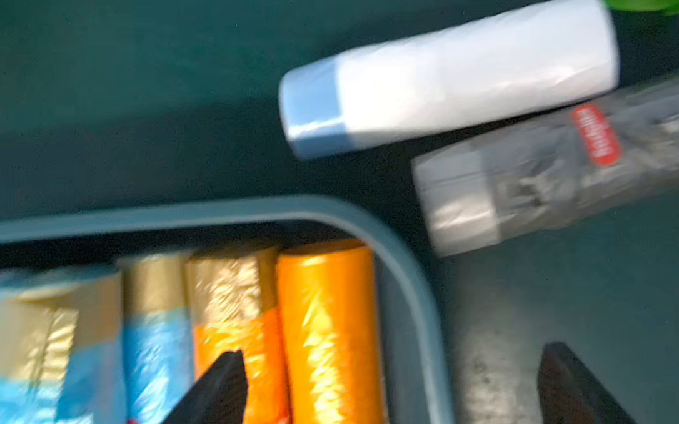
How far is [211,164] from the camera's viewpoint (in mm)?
256

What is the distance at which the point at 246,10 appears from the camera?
0.242 meters

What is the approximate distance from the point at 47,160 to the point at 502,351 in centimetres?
29.5

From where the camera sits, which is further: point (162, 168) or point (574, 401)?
point (162, 168)

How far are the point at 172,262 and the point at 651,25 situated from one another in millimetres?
265

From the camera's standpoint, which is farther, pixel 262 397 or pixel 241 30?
pixel 241 30

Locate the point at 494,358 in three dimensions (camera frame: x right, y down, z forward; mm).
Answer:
(81, 69, 224)

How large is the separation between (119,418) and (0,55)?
0.771ft

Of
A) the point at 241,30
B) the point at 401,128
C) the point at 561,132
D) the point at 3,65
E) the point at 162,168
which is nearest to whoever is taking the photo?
the point at 561,132

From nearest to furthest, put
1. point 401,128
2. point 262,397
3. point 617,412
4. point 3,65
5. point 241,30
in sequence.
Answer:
point 617,412 → point 401,128 → point 262,397 → point 241,30 → point 3,65

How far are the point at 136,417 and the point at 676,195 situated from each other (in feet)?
0.915

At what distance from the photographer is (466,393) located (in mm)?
228

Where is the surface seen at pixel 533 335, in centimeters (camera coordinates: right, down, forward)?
(9.9, 5.7, 21.8)

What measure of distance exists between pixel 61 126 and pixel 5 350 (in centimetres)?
14.5

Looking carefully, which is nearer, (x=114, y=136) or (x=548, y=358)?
(x=548, y=358)

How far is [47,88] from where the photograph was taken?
0.921 ft

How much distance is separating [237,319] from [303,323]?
0.031 m

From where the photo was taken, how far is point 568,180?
0.168 m

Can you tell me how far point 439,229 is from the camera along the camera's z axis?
18.3cm

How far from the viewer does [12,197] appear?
29.3 cm

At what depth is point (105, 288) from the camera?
0.204m

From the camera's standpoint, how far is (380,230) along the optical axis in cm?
16.1

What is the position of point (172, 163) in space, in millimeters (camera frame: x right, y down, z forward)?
(-100, -29, 262)
